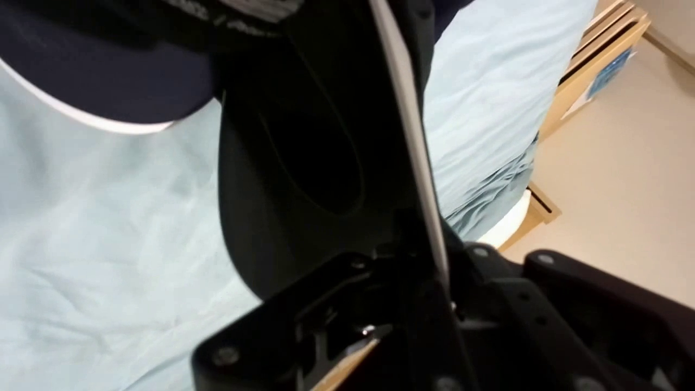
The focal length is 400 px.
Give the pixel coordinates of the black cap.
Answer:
[311, 152]

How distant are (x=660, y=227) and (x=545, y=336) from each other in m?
1.693

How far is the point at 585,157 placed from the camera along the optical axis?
1.546 metres

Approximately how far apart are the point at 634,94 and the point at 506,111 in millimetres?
1243

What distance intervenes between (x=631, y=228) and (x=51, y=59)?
5.603 ft

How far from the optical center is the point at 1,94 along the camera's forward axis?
0.174 metres

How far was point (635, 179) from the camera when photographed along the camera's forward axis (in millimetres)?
1470

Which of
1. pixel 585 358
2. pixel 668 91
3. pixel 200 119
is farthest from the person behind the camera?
pixel 668 91

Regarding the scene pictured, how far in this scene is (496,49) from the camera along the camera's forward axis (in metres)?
0.443

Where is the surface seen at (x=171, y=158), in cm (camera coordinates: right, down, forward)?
(-12.2, -2.6, 27.3)

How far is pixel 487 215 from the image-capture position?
1.151 m

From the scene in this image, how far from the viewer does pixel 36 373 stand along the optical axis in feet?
1.304

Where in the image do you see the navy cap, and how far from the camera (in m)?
(136, 82), 0.200 m

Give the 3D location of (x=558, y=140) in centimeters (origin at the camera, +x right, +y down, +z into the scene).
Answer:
(83.9, -22.6, 159.7)

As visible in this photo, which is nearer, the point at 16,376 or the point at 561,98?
the point at 16,376

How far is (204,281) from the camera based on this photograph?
1.537 feet

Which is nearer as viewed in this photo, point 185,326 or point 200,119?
point 200,119

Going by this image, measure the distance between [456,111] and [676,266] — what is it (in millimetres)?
1336

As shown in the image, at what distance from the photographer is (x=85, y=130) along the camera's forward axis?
0.706ft
